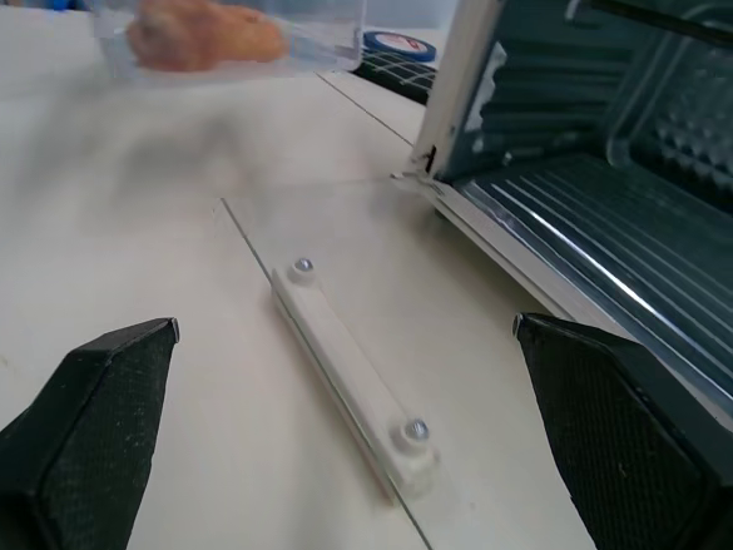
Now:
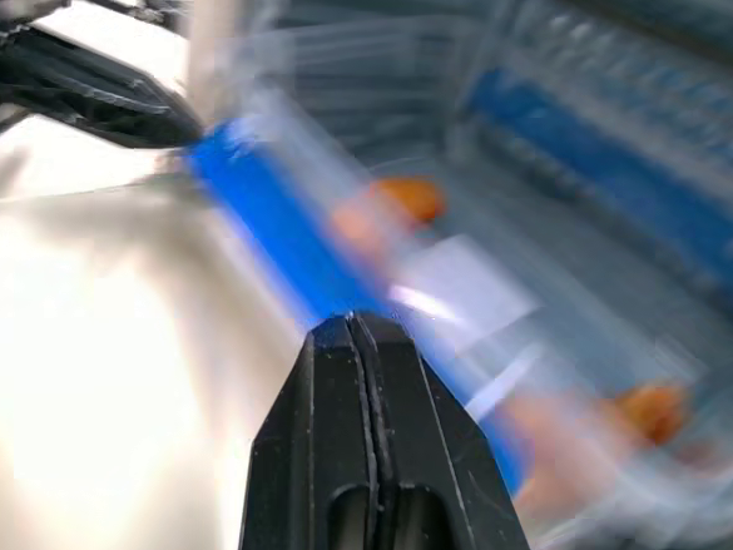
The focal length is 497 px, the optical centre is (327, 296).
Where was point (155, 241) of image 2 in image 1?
[385, 215]
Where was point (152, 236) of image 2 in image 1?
[381, 212]
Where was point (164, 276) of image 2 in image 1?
[397, 237]
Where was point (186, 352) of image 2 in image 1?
[424, 284]
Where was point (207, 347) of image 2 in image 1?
[438, 282]
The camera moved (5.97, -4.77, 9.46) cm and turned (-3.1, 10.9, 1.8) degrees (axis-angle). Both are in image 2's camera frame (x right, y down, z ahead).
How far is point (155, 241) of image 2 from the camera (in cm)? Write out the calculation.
In image 1: (385, 215)
Lens distortion: small
Corrected for the turn = (385, 215) rotated by (3.1, -10.9, -1.8) degrees = (287, 187)
Disparity in x = 287 - 155 = 132 px
Pixels from centre = 287 - 327 = -40 px
Depth = (focal length * move right - pixels from centre * move ahead) / disparity = (497 * 5.97 - (-40) * 9.46) / 132 = (2967.09 - (-378.4)) / 132 = 3345.49 / 132 = 25.3 cm
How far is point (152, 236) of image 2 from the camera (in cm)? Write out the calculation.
In image 1: (381, 212)
Lens distortion: small
Corrected for the turn = (381, 212) rotated by (3.1, -10.9, -1.8) degrees = (283, 184)
Disparity in x = 283 - 152 = 131 px
Pixels from centre = 283 - 327 = -44 px
Depth = (focal length * move right - pixels from centre * move ahead) / disparity = (497 * 5.97 - (-44) * 9.46) / 131 = (2967.09 - (-416.24)) / 131 = 3383.33 / 131 = 25.8 cm
